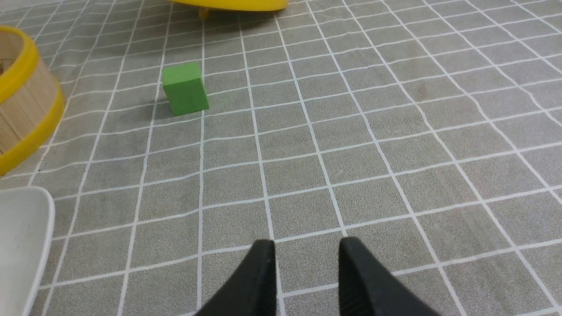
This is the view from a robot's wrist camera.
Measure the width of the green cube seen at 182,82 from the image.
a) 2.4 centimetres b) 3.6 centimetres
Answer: b) 3.6 centimetres
